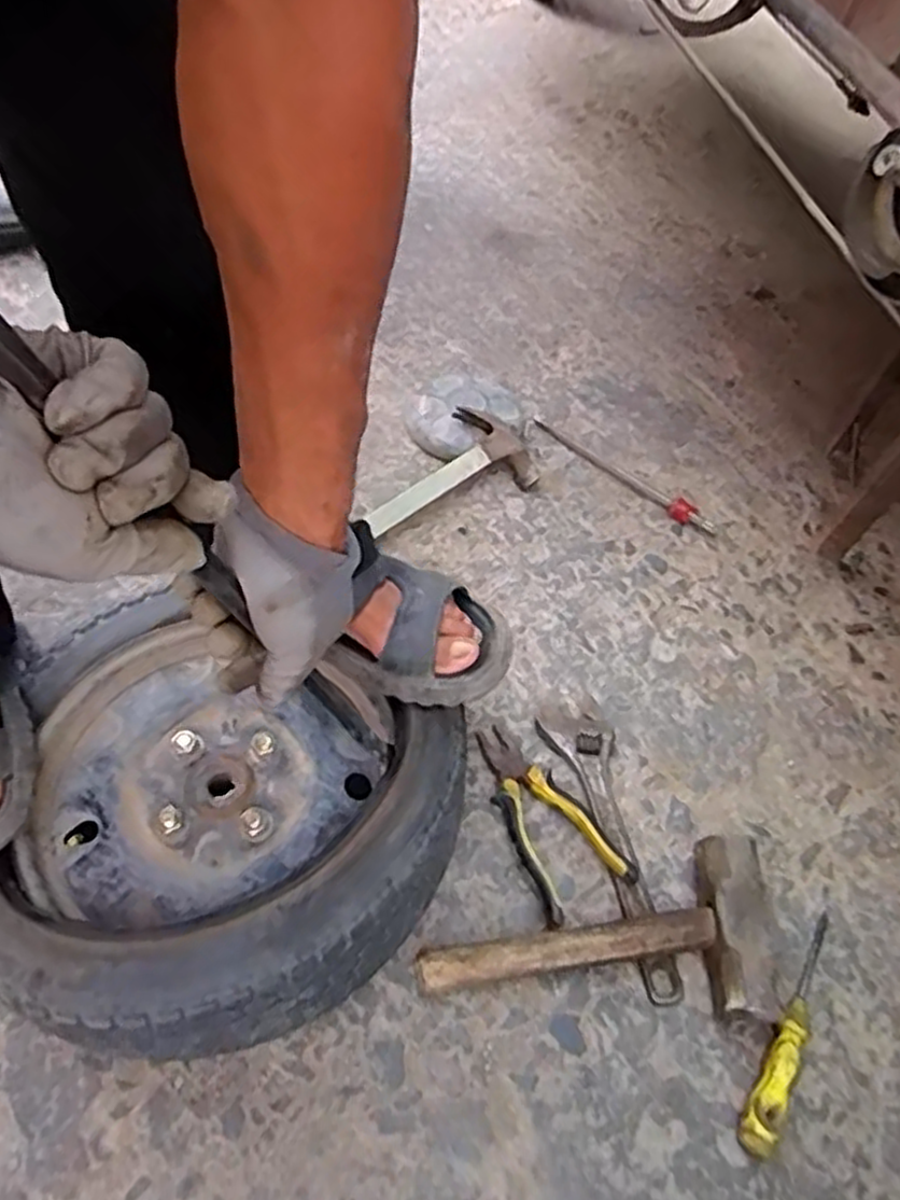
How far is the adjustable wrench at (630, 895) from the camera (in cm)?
72.3
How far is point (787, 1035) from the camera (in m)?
0.63
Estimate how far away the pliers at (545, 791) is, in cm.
73.2
